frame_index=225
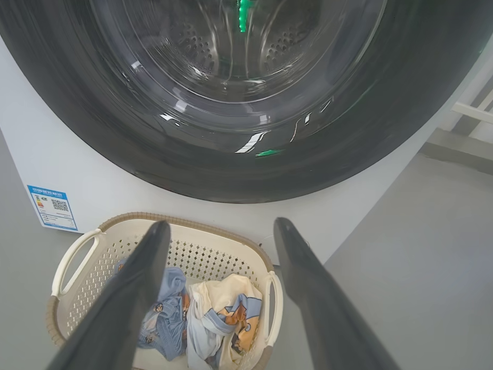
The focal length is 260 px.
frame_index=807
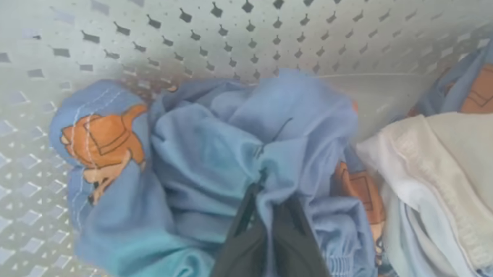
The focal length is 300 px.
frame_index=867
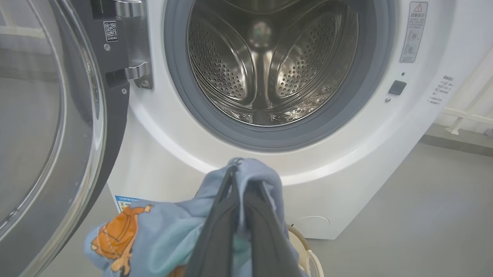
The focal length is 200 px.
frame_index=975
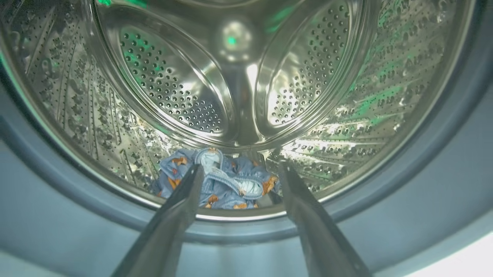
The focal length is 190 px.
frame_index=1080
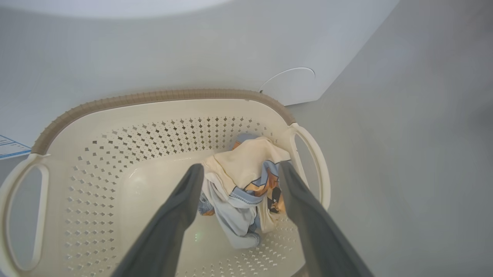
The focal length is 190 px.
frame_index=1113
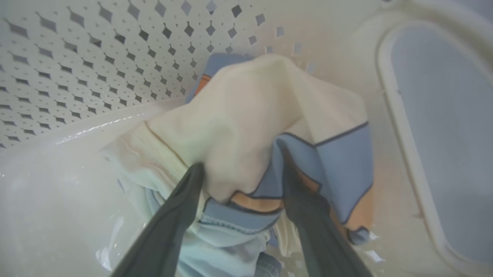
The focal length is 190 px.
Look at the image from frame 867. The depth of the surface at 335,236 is 0.553 meters.
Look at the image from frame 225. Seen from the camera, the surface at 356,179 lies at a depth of 0.394 meters.
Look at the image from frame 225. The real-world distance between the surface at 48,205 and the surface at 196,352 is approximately 0.351 meters.
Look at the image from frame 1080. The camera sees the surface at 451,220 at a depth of 0.352 meters.
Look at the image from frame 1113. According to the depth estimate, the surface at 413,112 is 0.216 meters from the camera.
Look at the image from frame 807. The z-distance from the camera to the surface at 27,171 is 0.134 meters.
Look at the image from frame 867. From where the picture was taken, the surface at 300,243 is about 0.416 meters away.
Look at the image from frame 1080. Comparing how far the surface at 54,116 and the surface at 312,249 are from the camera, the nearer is the surface at 312,249.
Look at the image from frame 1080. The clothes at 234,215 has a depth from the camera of 0.245 meters.
